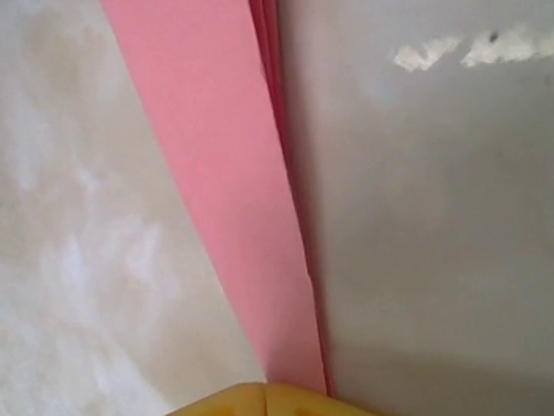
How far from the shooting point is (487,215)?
6.5cm

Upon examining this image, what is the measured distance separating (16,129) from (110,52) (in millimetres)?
44

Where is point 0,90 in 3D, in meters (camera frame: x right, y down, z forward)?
(-0.062, -0.027, 0.137)

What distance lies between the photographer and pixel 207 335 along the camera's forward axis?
0.104 metres

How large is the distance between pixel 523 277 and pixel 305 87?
0.034m

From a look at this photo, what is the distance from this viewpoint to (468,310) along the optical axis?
0.228 feet

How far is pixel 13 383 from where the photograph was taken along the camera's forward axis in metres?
0.174

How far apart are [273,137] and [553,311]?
0.039m

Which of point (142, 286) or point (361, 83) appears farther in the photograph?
point (142, 286)

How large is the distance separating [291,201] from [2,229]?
0.101m

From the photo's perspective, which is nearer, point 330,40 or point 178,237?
point 330,40

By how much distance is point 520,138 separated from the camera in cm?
6.1

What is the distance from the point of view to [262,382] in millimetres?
90

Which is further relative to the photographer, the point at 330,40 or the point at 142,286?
the point at 142,286

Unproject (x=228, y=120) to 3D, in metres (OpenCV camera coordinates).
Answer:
(-0.007, -0.013, 0.087)

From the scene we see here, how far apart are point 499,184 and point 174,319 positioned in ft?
0.215

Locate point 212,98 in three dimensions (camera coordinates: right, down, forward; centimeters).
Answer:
(-0.9, -1.6, 8.9)

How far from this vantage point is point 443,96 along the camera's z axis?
0.066 metres

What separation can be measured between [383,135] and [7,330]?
0.136 metres

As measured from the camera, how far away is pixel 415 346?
2.99 inches

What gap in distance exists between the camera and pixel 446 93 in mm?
65
